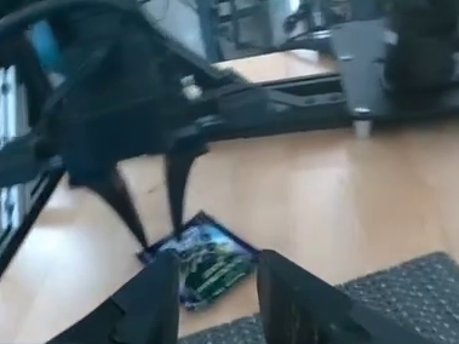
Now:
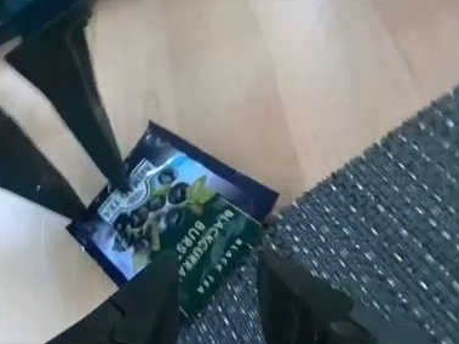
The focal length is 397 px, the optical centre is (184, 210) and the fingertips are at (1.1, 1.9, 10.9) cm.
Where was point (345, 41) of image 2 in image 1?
[336, 220]
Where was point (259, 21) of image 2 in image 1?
[292, 189]
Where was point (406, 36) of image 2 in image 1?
[368, 227]
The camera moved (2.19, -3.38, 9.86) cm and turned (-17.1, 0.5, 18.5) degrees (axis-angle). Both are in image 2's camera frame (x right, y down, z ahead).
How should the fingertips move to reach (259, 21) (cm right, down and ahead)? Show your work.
Same point in image 1: (292, 189)
Lens distortion: small, but the point shifts too little to triangulate reliably
Depth ≈ 18.8 cm
Right of the camera = (x - centre x) * depth / focal length = (259 - 184) * 18.8 / 397 = 3.6 cm
Down from the camera = (y - centre y) * depth / focal length = (21 - 210) * 18.8 / 397 = -9.0 cm
From the fingertips = (right, down, depth) - fingertips = (3.6, -9.0, 18.8) - (1.1, 1.9, 10.9) = (2.5, -10.9, 7.9) cm
Between the fingers? no
